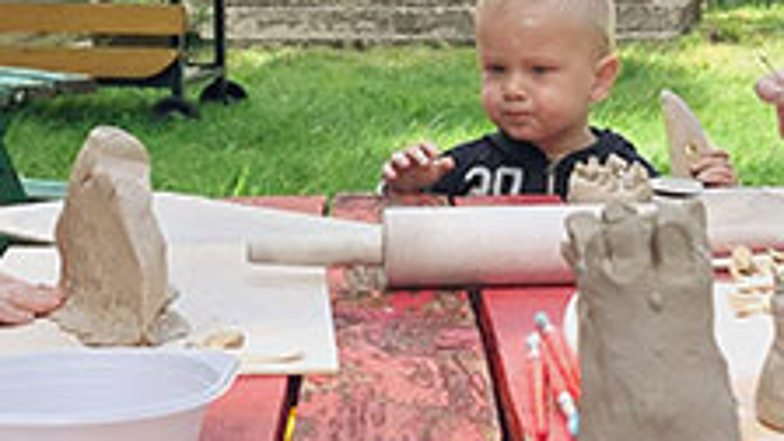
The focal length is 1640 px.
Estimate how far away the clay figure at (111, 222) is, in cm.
185.2
